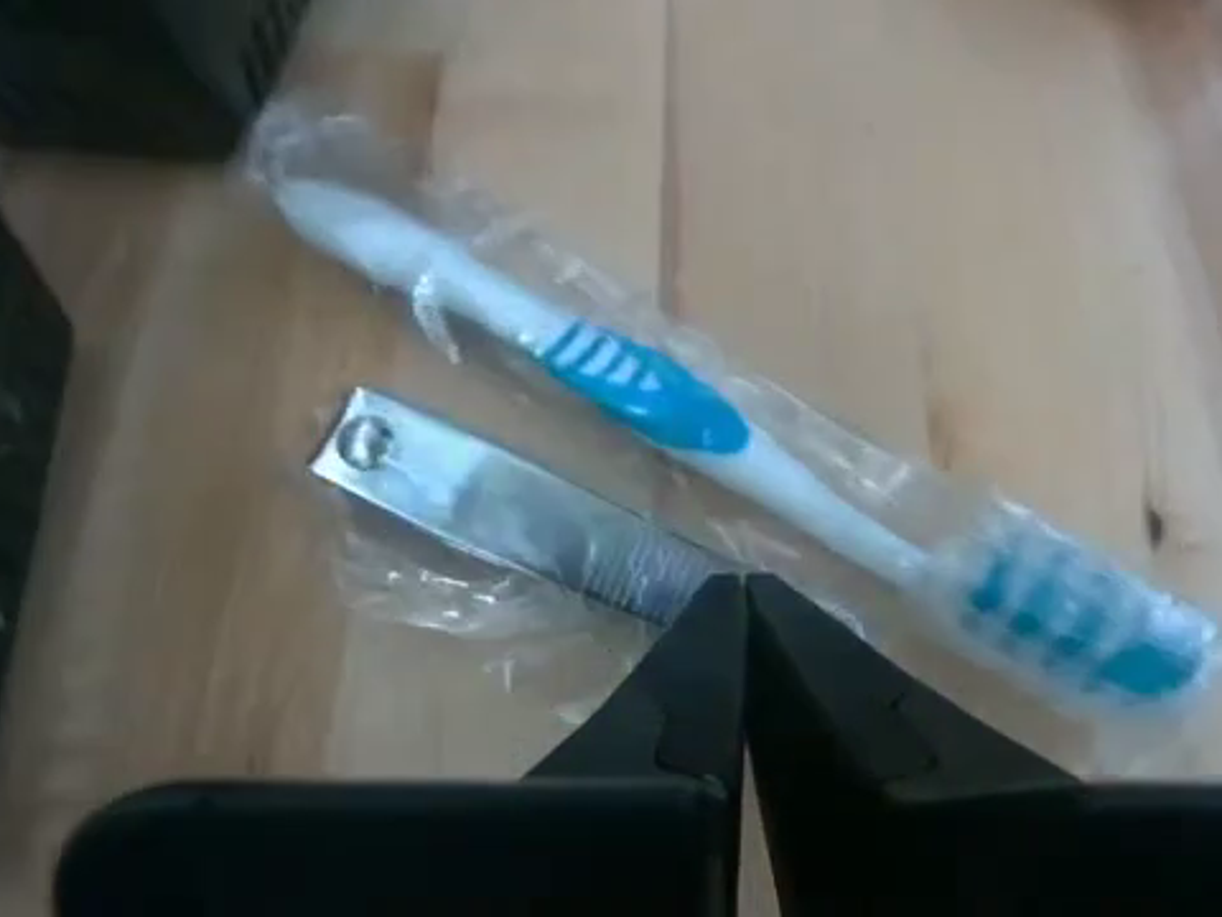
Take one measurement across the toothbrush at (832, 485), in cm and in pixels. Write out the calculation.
Actual size ≈ 15.9 cm
Endpoints: (316, 182), (1183, 691)
Size in pixels = √((1183 - 316)² + (691 - 182)²) = 1005 px
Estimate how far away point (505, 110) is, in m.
0.157
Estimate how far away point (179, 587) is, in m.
0.122
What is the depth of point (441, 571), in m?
0.123
